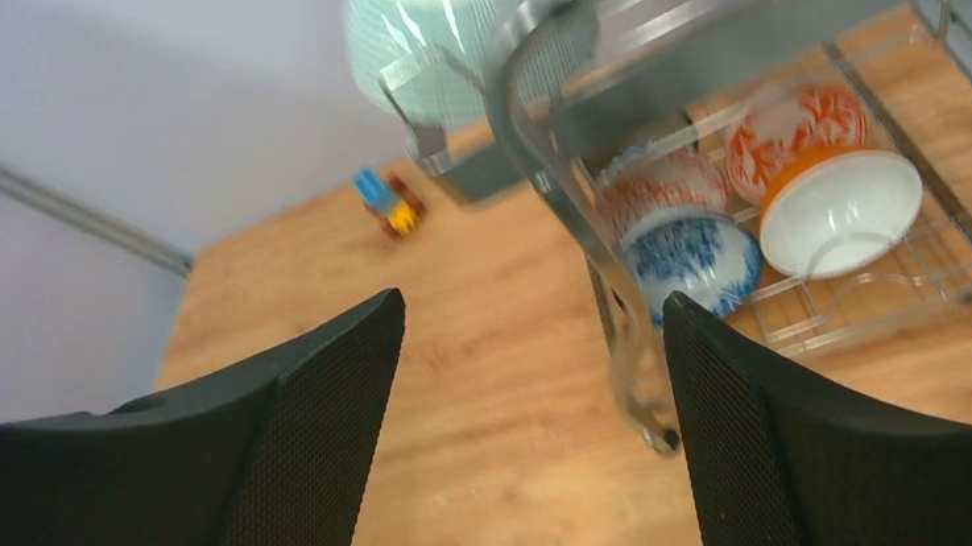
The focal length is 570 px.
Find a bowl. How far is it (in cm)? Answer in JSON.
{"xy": [840, 207], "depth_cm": 43.3}
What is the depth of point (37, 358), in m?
0.767
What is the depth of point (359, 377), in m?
0.113
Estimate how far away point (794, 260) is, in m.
0.445
